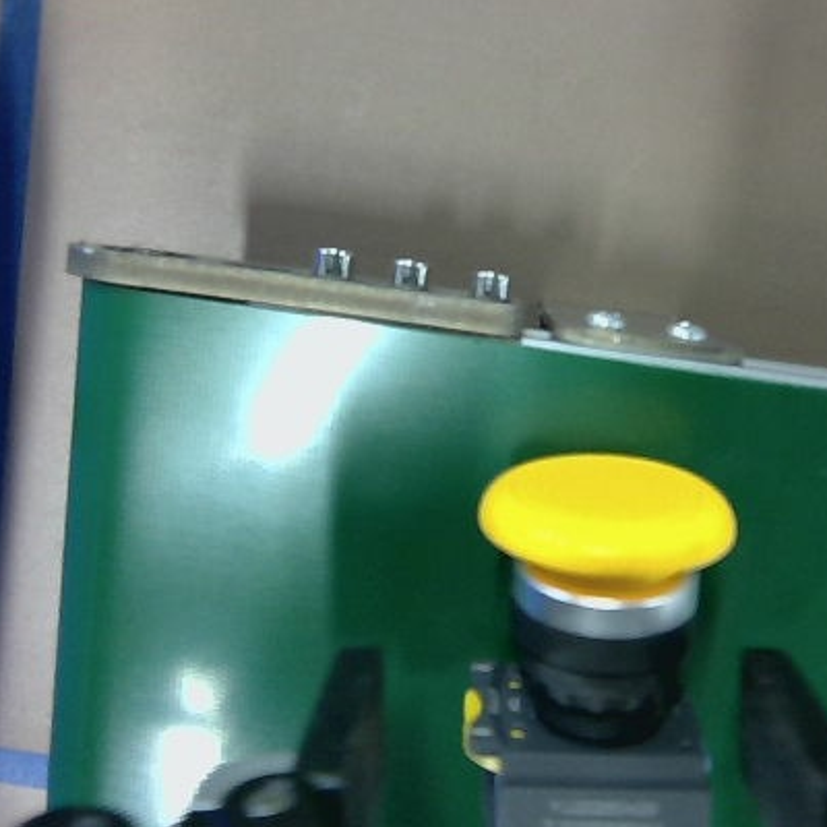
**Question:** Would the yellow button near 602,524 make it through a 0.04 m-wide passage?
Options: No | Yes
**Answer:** Yes

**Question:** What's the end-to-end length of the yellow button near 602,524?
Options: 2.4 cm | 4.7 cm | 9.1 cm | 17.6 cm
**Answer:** 4.7 cm

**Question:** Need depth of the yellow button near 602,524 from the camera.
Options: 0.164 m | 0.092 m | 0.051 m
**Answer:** 0.164 m

